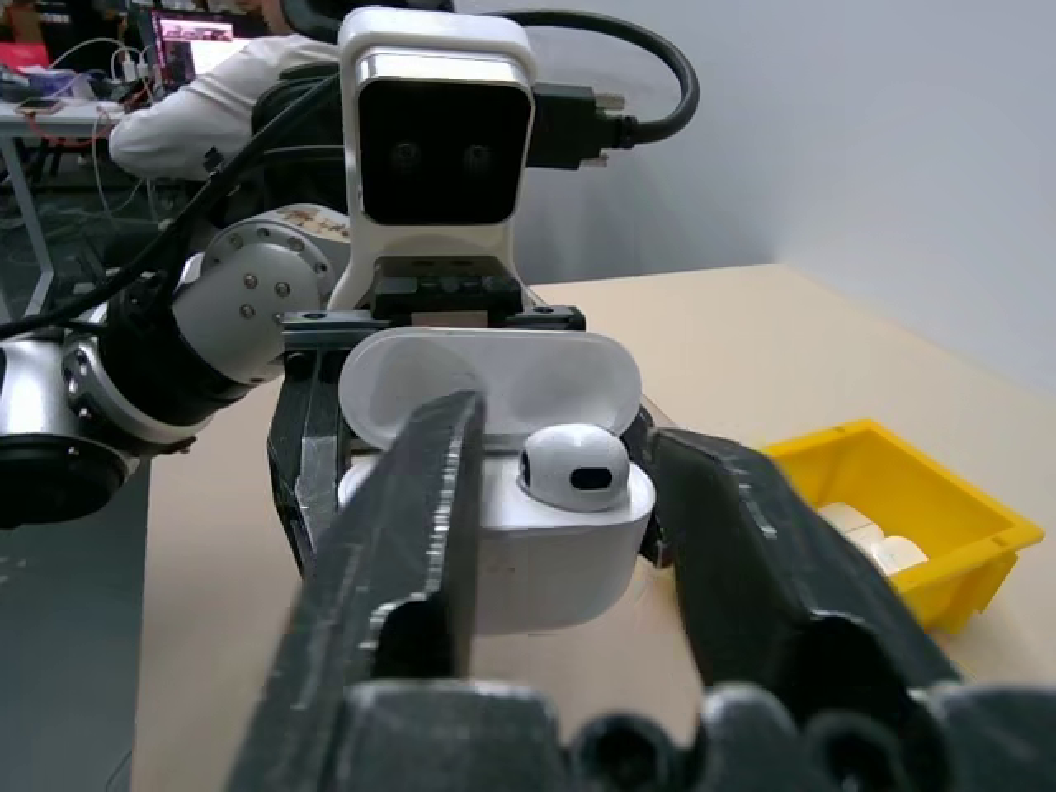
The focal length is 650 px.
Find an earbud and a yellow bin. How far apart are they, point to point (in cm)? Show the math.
Earbud: at (573, 462), depth ≈ 10.2 cm
Yellow bin: at (855, 462), depth ≈ 40.4 cm
Gap across the image ≈ 20.4 cm
Depth gap = 40.4 - 10.2 = 30.2 cm
Straight-line distance = √(gap across the image² + depth gap²) = √(20.4² + 30.2²) = 36.4 cm
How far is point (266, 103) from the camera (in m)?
0.219
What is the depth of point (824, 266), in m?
0.801
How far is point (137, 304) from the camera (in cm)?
23.8
